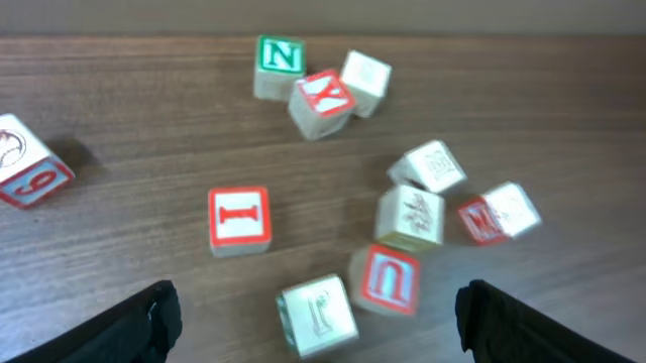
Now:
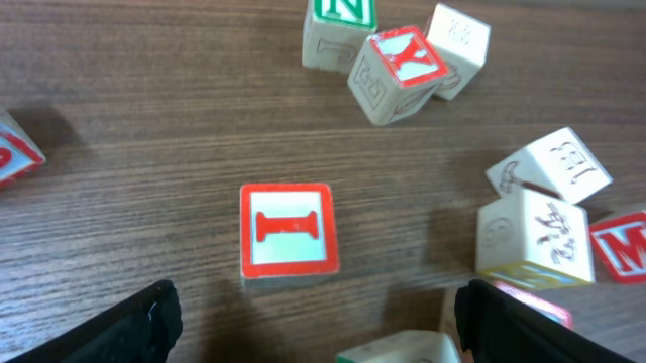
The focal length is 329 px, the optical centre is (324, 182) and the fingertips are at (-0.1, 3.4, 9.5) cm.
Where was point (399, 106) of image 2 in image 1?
[323, 128]
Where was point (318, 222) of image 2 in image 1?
[258, 211]
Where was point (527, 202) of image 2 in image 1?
[401, 194]
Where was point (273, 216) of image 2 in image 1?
[229, 208]
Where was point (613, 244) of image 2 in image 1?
[473, 219]
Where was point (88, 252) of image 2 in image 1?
[109, 236]
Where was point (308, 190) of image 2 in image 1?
[252, 191]
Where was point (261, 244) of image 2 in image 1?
[222, 226]
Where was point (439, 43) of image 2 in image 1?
[350, 82]
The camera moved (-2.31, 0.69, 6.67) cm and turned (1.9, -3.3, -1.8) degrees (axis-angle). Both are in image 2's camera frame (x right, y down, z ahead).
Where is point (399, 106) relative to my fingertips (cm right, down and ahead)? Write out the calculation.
Same point in image 1: (323, 128)
Lens distortion: small
With the camera's turn undone = (323, 128) rotated by (-1.9, 3.3, 1.8) degrees = (343, 139)
Disparity in x = 343 - 399 = -56 px
Pixels from centre = 343 - 324 = 19 px
Depth = (focal length * move right - pixels from centre * move ahead) / disparity = (329 * (-2.31) - 19 * 6.67) / (-56) = (-759.99 - 126.73) / (-56) = -886.72 / (-56) = 15.8 cm
Right of the camera = (x - centre x) * depth / focal length = (399 - 324) * 15.8 / 329 = 3.6 cm
Down from the camera = (y - centre y) * depth / focal length = (106 - 182) * 15.8 / 329 = -3.6 cm
Offset = (right, down, depth) - fingertips = (3.6, -3.6, 15.8) - (-0.1, 3.4, 9.5) = (3.7, -7.0, 6.3) cm
Would closing now pinch that exact spot? no
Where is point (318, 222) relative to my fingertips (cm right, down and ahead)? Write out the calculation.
Same point in image 1: (258, 211)
Lens distortion: small
With the camera's turn undone = (258, 211) rotated by (-1.9, 3.3, 1.8) degrees = (276, 220)
Disparity in x = 276 - 318 = -42 px
Pixels from centre = 276 - 324 = -48 px
Depth = (focal length * move right - pixels from centre * move ahead) / disparity = (329 * (-2.31) - (-48) * 6.67) / (-42) = (-759.99 - (-320.16)) / (-42) = -439.83 / (-42) = 10.5 cm
Right of the camera = (x - centre x) * depth / focal length = (318 - 324) * 10.5 / 329 = -0.2 cm
Down from the camera = (y - centre y) * depth / focal length = (222 - 182) * 10.5 / 329 = 1.3 cm
Offset = (right, down, depth) - fingertips = (-0.2, 1.3, 10.5) - (-0.1, 3.4, 9.5) = (-0.1, -2.1, 1.0) cm
Would closing now pinch that exact spot? no
